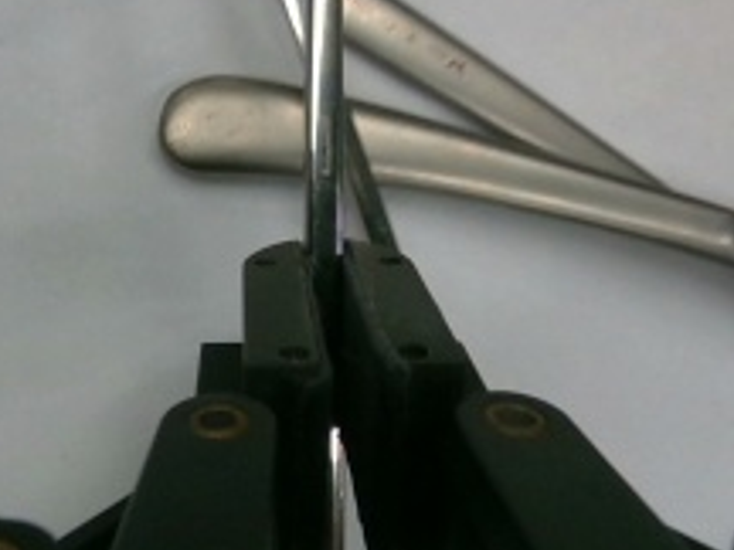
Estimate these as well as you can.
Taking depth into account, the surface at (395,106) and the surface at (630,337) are 67 mm apart.
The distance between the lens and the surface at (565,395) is 153 mm.
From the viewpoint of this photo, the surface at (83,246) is 125 mm away.
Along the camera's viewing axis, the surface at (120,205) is 128 mm out.
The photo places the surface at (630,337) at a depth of 158 mm.
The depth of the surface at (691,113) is 165 mm.
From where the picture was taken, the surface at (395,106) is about 144 mm away.
